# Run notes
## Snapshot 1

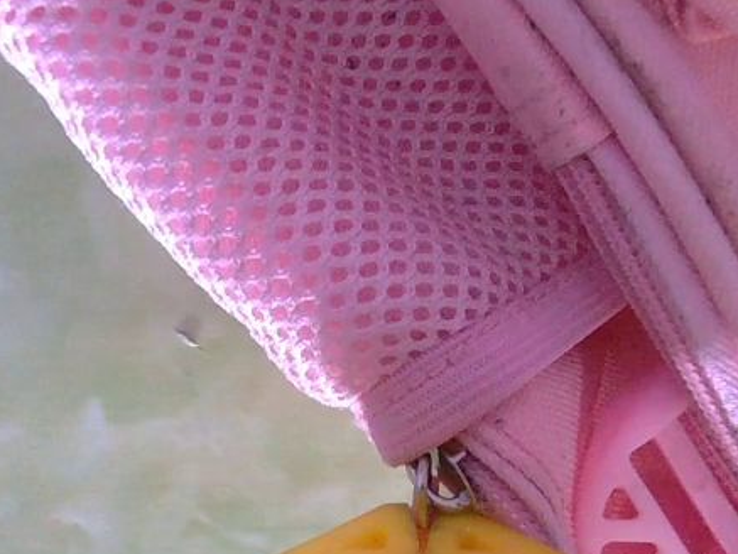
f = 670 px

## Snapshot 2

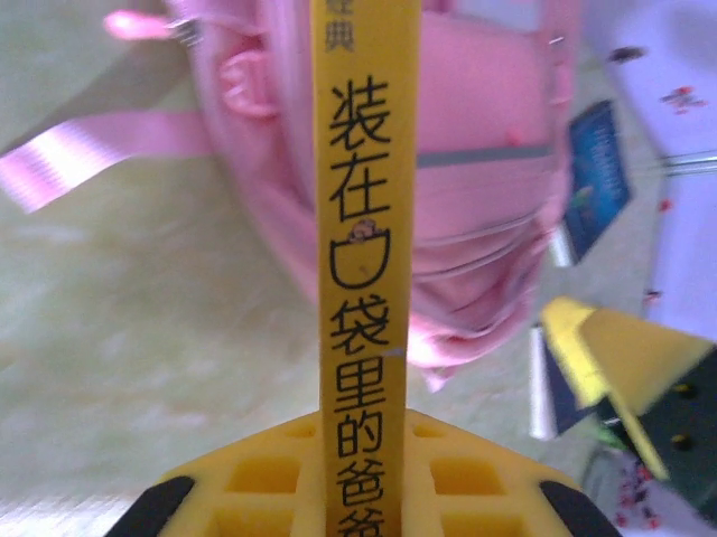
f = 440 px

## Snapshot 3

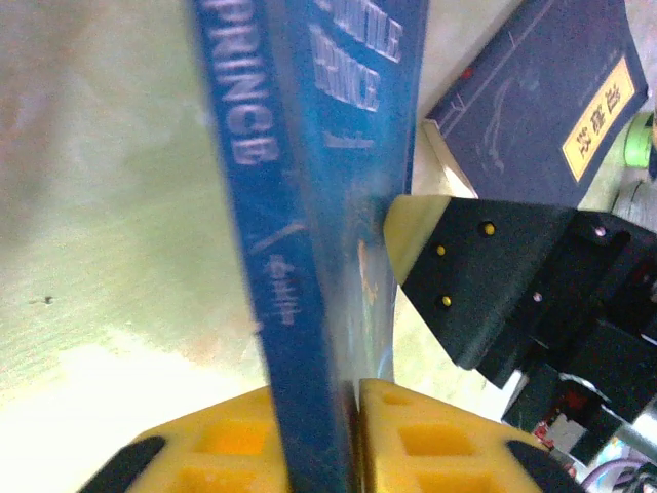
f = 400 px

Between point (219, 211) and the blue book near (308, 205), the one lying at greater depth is point (219, 211).
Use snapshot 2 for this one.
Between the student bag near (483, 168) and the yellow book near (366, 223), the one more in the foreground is the yellow book.
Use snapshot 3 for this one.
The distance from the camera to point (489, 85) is 20.1 cm.
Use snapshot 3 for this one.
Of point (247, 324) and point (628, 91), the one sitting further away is point (628, 91).
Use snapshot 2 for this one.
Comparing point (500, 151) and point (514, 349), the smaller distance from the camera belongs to point (500, 151).
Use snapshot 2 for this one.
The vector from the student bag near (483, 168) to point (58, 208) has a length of 26.4 cm.
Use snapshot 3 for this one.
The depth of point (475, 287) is 12.8 cm.
